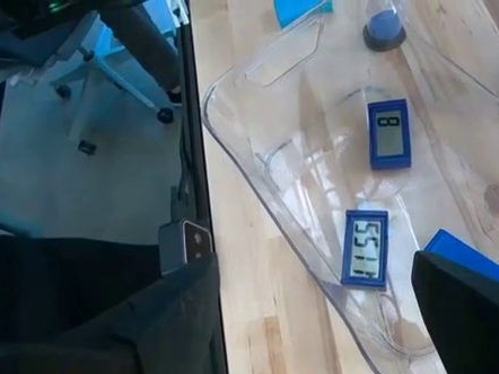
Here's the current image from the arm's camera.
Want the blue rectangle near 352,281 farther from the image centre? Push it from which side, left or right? left
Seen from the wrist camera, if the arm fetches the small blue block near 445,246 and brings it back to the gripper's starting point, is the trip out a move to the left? no
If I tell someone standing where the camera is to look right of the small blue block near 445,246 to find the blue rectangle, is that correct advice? no
